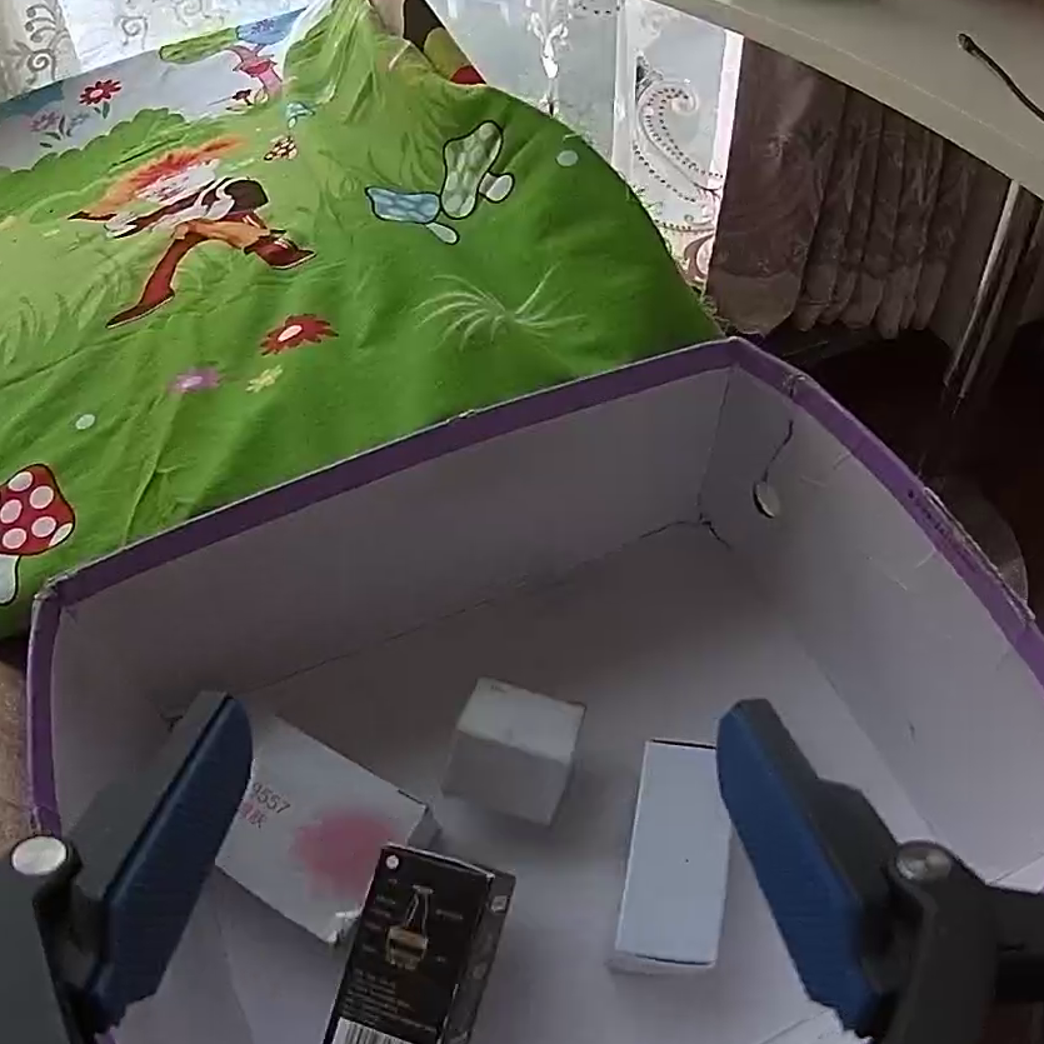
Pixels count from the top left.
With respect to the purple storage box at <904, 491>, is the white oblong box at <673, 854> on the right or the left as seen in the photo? Left.
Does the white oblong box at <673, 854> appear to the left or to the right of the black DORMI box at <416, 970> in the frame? Right.
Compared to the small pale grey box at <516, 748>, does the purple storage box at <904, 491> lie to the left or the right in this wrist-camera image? Right.
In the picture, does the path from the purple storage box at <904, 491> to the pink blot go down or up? Down.
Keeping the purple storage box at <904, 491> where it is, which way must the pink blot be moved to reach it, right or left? Right.
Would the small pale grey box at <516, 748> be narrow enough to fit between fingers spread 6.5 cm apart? Yes.
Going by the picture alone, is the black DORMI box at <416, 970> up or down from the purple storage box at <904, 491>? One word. Down.
